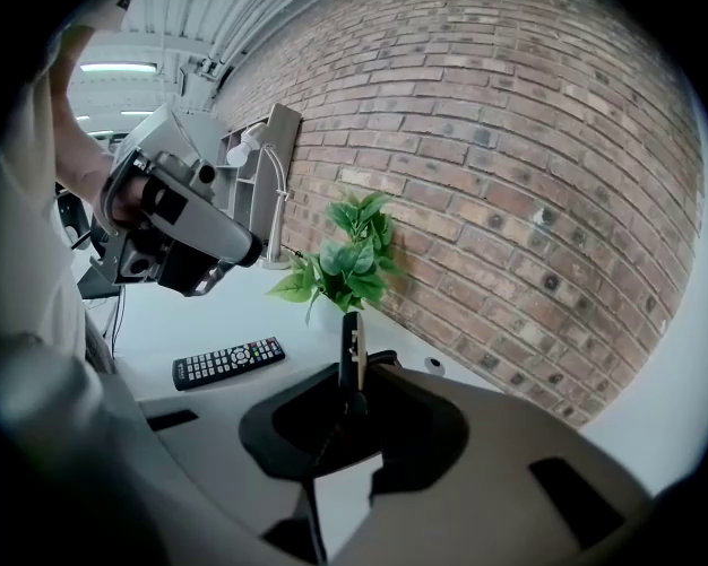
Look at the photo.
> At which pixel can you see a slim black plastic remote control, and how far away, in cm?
(230, 364), 21.9 centimetres
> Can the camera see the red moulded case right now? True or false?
False.
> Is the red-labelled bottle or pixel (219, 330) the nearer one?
No red-labelled bottle in view.
